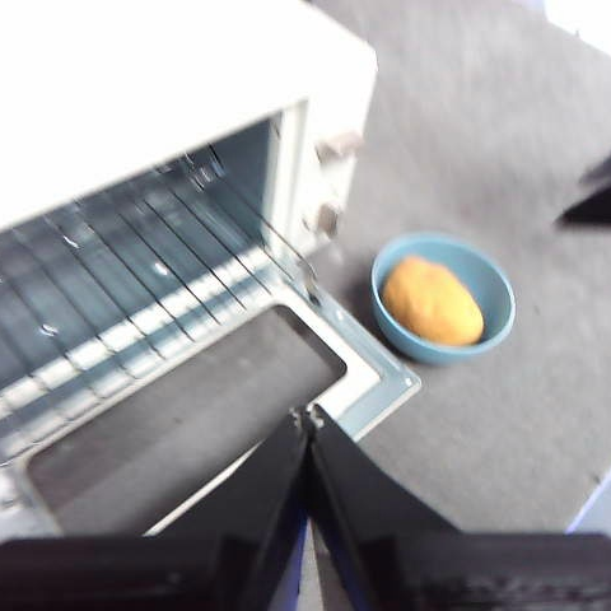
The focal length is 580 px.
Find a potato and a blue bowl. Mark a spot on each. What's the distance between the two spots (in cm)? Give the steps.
Potato: pixel (423, 295), depth ≈ 49.0 cm
Blue bowl: pixel (480, 274), depth ≈ 51.7 cm
Offset across the image ≈ 6.0 cm
Depth offset = 51.7 - 49.0 = 2.7 cm
Straight-line distance = sqrt(offset across the image^2 + depth offset^2) = sqrt(6.0^2 + 2.7^2) = 6.6 cm
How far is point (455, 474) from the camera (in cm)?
44.6
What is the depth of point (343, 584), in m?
0.084
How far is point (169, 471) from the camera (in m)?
0.419
